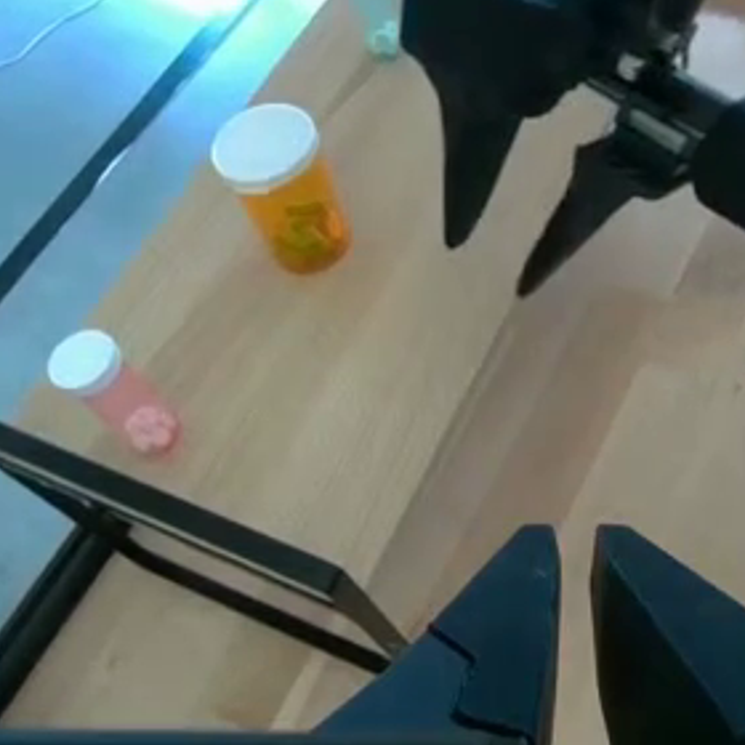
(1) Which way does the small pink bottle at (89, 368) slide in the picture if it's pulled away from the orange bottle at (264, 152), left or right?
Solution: left
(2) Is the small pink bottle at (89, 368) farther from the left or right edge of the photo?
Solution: right
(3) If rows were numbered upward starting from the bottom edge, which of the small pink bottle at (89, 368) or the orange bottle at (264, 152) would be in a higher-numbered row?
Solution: the orange bottle
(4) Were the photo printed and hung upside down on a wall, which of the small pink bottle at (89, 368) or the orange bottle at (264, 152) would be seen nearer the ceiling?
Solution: the small pink bottle
